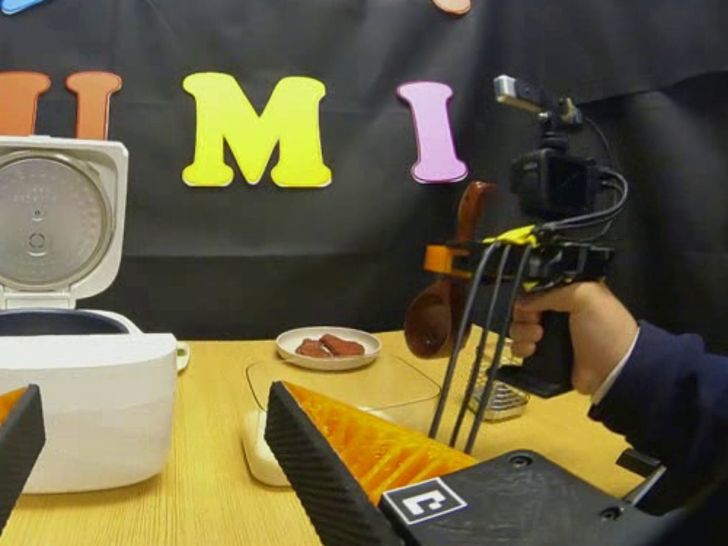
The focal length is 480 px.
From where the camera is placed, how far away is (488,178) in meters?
1.081

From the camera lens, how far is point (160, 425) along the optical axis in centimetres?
34.3

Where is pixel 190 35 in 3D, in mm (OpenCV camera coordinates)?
(-341, -580, 827)

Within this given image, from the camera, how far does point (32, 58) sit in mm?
675

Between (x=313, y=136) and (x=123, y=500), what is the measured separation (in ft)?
2.840

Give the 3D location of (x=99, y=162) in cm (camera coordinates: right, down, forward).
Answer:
(-29.4, -14.0, 44.7)

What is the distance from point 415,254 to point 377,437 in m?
0.990

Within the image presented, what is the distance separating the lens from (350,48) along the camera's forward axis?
977mm

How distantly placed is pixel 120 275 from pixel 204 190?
26.6 centimetres

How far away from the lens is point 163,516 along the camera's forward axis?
1.057 feet

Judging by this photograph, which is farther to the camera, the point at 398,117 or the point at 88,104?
the point at 398,117

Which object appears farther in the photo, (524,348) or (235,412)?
(235,412)

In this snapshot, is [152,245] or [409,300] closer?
[152,245]

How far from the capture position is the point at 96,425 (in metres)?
0.293

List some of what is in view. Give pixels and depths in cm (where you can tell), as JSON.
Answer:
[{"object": "wire chopstick holder", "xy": [505, 396]}, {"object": "wooden spoon", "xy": [447, 284]}, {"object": "white rice cooker", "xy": [51, 388], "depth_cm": 25.9}]

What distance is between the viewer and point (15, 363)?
0.242 m

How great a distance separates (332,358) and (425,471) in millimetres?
647

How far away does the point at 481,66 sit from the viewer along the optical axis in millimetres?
1056
